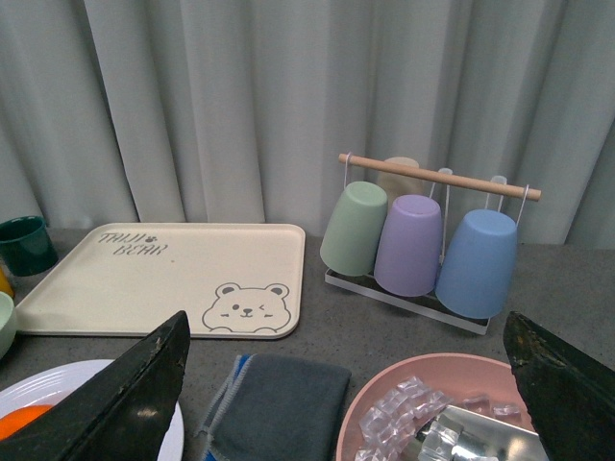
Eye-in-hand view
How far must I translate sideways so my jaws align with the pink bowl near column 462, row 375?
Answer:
Around 12.5 centimeters right.
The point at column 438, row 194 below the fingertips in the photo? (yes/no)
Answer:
No.
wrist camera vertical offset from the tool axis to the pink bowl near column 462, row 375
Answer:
The pink bowl near column 462, row 375 is 19.8 centimeters down.
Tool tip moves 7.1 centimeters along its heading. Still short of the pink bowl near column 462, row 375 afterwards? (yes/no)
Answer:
yes
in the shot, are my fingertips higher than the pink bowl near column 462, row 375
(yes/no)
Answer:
Yes.
